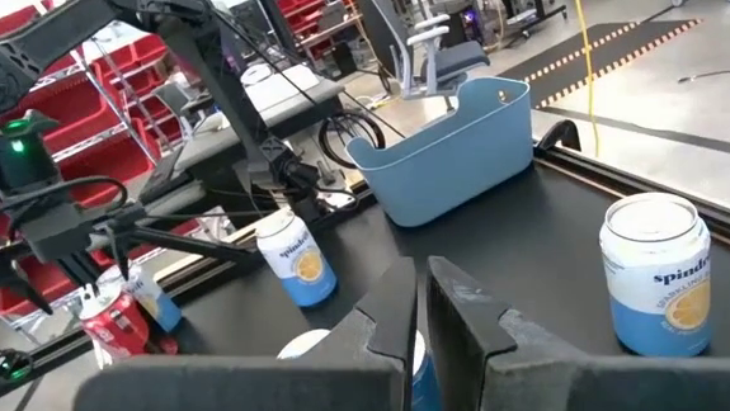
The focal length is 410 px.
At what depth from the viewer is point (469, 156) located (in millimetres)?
579

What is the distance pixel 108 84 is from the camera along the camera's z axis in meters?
2.29

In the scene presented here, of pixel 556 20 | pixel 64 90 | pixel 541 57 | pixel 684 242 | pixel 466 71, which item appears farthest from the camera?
pixel 556 20

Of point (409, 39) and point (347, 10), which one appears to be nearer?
point (409, 39)

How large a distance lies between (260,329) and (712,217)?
542mm

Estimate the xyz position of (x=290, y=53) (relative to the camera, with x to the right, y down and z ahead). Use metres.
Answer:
(-0.262, -0.534, 1.460)

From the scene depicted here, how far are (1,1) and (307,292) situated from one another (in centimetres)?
262.3

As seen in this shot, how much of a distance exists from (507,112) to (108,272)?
0.63m

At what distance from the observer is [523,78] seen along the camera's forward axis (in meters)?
3.42

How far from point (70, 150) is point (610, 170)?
8.176 feet

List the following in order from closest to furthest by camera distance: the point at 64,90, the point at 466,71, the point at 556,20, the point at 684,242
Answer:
the point at 684,242
the point at 64,90
the point at 466,71
the point at 556,20

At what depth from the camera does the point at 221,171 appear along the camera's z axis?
1.07m

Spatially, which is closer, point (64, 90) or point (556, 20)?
point (64, 90)

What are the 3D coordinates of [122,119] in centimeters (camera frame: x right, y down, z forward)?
(-127.4, -45.1, 220.5)

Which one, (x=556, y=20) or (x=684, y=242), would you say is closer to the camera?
(x=684, y=242)

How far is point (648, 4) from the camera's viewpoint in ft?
11.66

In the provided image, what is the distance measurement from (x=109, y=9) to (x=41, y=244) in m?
0.28

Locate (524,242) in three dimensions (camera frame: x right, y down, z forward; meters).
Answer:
(0.197, 0.046, 0.501)

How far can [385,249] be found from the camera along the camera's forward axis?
0.61 metres

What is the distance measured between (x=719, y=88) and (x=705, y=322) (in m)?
2.58

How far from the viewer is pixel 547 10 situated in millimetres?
4573

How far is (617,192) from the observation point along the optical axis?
0.50 meters

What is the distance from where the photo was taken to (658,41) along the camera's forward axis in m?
2.96
